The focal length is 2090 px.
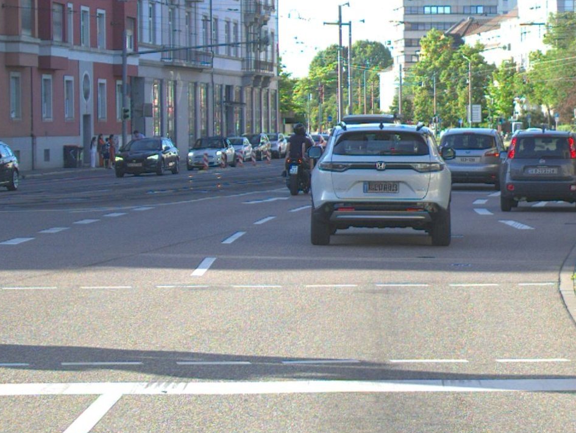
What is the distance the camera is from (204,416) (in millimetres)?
11028

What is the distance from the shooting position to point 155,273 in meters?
20.7

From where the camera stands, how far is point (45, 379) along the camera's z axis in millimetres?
12378

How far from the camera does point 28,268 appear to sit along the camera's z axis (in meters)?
21.3

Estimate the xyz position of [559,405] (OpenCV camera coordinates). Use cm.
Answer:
(150, 103, 1149)

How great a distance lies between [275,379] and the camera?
1255cm

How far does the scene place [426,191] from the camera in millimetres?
25386

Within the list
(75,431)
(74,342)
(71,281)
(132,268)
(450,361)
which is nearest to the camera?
(75,431)

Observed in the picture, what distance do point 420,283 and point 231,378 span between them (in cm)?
746

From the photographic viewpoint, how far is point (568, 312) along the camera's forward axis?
1709 centimetres

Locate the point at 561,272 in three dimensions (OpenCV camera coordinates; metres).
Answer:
(2.81, 0.56, 21.45)

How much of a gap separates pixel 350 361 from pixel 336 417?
2433mm

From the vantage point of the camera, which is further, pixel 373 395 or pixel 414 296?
pixel 414 296

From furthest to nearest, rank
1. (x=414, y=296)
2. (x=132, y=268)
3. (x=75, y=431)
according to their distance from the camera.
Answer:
(x=132, y=268), (x=414, y=296), (x=75, y=431)

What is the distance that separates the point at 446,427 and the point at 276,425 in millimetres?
870

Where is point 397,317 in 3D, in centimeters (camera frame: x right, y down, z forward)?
(86, 79, 1648)

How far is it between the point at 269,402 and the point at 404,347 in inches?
117

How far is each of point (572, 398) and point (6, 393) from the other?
10.5 feet

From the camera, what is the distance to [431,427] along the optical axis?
10.7 meters

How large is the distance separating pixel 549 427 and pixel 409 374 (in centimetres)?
204

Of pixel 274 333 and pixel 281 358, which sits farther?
pixel 274 333

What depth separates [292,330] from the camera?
50.8 ft

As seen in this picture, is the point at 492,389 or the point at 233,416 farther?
the point at 492,389
